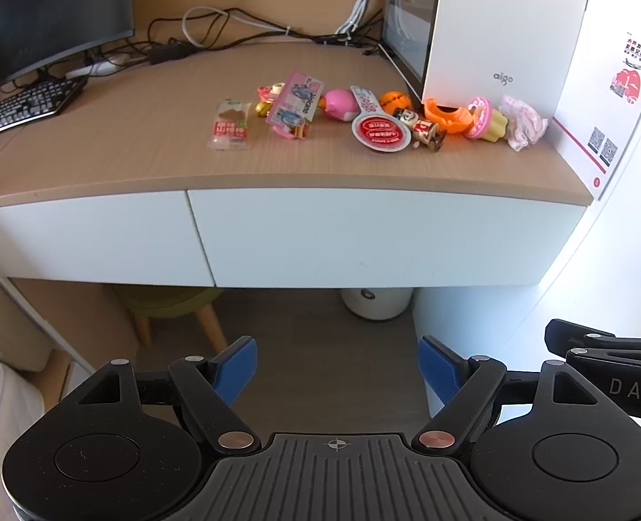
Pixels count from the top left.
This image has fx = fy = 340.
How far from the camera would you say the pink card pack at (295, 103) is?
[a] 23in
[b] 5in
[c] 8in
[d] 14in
[d] 14in
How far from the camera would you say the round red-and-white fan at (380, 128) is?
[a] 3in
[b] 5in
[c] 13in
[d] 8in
[c] 13in
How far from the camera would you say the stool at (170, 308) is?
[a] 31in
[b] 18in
[a] 31in
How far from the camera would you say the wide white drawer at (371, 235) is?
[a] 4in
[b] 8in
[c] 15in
[c] 15in
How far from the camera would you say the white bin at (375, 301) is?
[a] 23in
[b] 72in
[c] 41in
[c] 41in
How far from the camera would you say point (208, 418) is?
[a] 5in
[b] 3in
[b] 3in
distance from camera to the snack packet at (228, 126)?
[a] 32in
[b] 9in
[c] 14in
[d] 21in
[c] 14in
